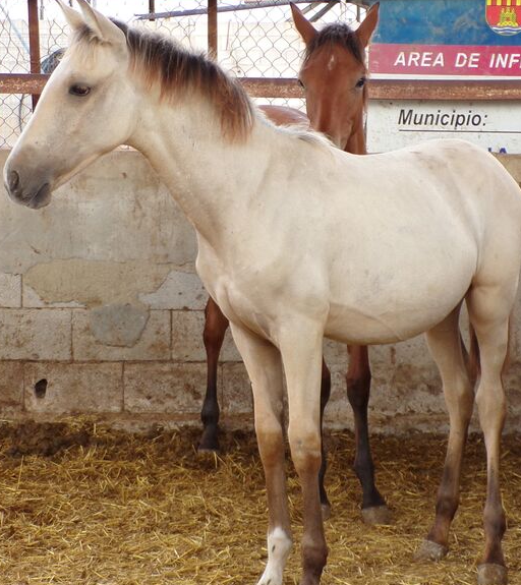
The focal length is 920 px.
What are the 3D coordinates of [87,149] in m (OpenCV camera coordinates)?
(-0.55, -0.46, 2.93)

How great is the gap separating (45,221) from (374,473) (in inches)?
94.4

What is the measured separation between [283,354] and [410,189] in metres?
0.90

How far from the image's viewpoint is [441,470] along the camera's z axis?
4.79 metres

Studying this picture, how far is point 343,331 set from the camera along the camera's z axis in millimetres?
3249

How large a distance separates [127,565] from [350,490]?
4.32 ft

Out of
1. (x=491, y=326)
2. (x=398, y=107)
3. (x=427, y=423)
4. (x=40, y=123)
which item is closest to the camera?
(x=40, y=123)

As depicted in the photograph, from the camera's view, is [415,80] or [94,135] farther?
[415,80]

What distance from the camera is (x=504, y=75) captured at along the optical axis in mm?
8344

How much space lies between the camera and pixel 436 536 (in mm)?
3687

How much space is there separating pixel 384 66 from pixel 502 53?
3.57 feet

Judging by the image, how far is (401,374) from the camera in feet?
17.5

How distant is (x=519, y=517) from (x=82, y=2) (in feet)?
9.39

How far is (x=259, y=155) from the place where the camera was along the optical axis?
3.16 metres

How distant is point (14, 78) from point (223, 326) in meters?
1.91

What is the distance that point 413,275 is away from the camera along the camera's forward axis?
331 cm

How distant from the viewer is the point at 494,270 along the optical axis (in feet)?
12.0

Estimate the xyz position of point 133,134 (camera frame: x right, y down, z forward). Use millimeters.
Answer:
(-417, -519, 3027)

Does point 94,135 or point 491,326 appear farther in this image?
point 491,326

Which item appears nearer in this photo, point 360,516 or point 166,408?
point 360,516

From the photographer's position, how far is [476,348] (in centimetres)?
401

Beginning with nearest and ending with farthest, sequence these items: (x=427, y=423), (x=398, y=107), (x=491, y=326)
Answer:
(x=491, y=326) < (x=427, y=423) < (x=398, y=107)

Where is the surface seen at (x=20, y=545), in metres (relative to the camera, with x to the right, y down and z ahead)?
(-0.99, 1.04, 3.77)
